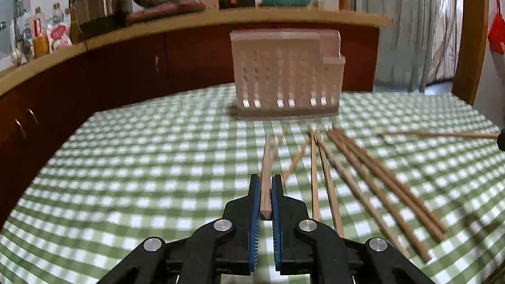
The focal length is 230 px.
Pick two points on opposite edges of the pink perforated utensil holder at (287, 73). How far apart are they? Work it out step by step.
Physical span ~ 17.9 cm
Edge pixels: (234, 75), (343, 71)
Span in pixels = sqrt((343 - 234)**2 + (75 - 71)**2) = 109 px
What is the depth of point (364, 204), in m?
0.214
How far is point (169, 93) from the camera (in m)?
0.746
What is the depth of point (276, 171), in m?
0.274
